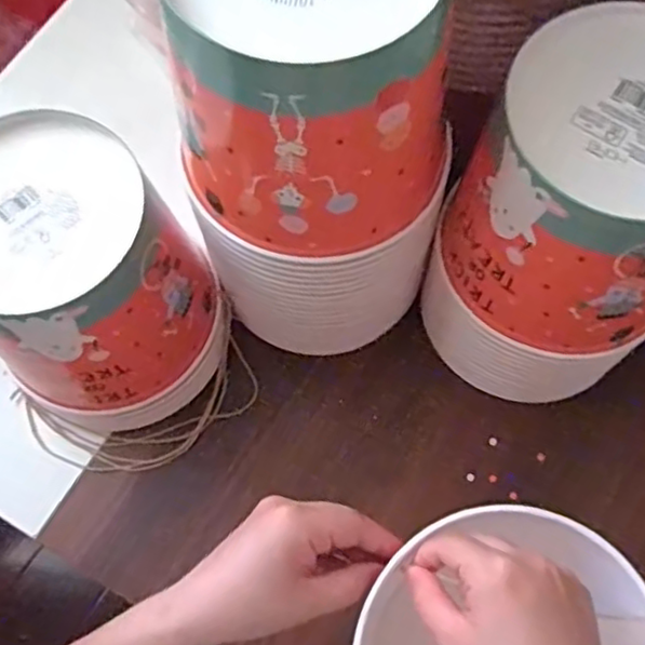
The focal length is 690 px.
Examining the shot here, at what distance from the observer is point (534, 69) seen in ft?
1.187

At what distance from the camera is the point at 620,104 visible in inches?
14.20

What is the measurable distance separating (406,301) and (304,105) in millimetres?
255

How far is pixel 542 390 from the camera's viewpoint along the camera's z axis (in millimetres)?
518

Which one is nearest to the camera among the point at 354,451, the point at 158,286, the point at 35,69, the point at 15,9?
the point at 158,286

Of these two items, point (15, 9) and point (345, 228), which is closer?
point (345, 228)

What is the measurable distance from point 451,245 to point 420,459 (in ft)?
0.540

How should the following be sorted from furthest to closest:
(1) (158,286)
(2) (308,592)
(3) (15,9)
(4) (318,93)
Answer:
1. (3) (15,9)
2. (1) (158,286)
3. (2) (308,592)
4. (4) (318,93)

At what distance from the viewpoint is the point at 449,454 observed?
0.508 metres

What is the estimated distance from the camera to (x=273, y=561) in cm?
33.3

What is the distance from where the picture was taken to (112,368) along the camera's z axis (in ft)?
1.458

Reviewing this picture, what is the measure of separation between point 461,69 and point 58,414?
0.368 meters

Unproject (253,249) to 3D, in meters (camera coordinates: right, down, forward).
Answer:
(-0.040, -0.041, 0.412)

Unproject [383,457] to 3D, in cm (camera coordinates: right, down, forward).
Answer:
(4.7, 10.4, 51.4)

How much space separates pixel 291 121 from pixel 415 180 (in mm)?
94

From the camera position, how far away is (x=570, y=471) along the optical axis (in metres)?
0.501

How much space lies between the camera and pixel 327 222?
14.80 inches

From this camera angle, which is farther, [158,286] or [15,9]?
[15,9]

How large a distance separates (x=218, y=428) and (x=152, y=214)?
0.594 ft

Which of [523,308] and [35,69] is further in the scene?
[35,69]

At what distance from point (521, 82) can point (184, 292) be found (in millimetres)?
237

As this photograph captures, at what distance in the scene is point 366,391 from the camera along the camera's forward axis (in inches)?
20.92

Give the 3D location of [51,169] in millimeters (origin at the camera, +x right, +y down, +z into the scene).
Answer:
(-157, -87, 420)
